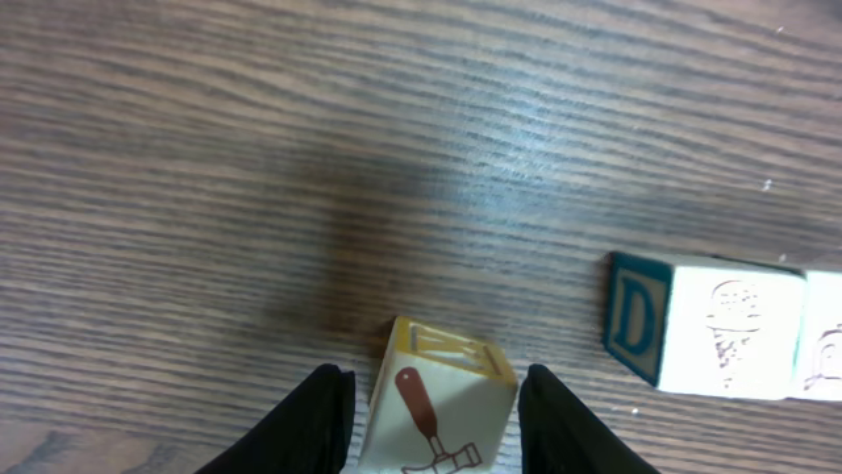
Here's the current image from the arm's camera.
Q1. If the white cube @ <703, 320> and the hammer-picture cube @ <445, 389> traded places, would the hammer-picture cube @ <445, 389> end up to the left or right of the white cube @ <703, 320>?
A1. Right

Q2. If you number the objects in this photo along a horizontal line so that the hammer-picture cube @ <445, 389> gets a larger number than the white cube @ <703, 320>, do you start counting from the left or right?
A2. Right

